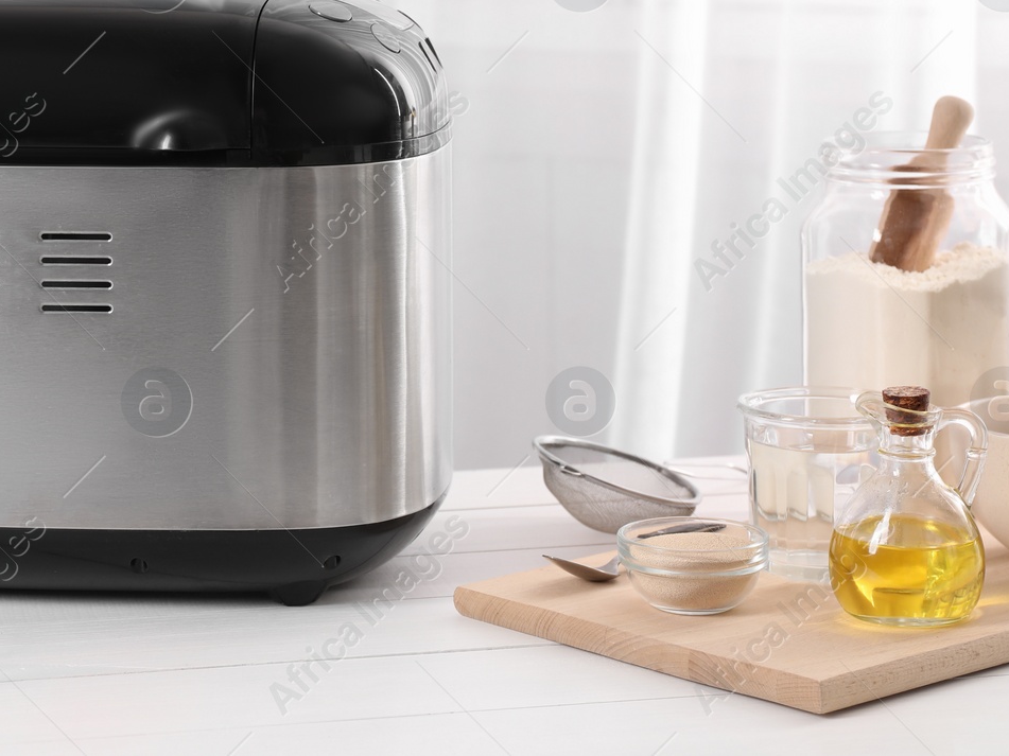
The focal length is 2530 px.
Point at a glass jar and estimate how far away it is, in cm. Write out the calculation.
Position in the image: (900, 302)
Edge pixels: (903, 133), (934, 404)
Size in pixels = sqrt((934 - 903)^2 + (404 - 133)^2) = 273 px
True size ≈ 13.7 cm
Distance = focal length * true size / size in pixels = 2530 * 13.7 / 273 = 127.0 cm
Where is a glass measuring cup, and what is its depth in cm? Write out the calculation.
Position in the image: (804, 470)
Edge pixels: (794, 578), (810, 387)
Size in pixels = sqrt((810 - 794)^2 + (578 - 387)^2) = 192 px
True size ≈ 9.1 cm
Distance = focal length * true size / size in pixels = 2530 * 9.1 / 192 = 119.9 cm
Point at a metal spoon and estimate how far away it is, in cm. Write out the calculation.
Position in the image: (615, 561)
Edge pixels: (570, 574), (719, 524)
Size in pixels = sqrt((719 - 570)^2 + (574 - 524)^2) = 157 px
True size ≈ 7.4 cm
Distance = focal length * true size / size in pixels = 2530 * 7.4 / 157 = 119.2 cm
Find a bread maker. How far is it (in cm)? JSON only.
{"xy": [63, 285], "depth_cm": 115.5}
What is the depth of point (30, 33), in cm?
116.0
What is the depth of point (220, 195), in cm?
114.3
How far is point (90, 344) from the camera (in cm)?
115.4
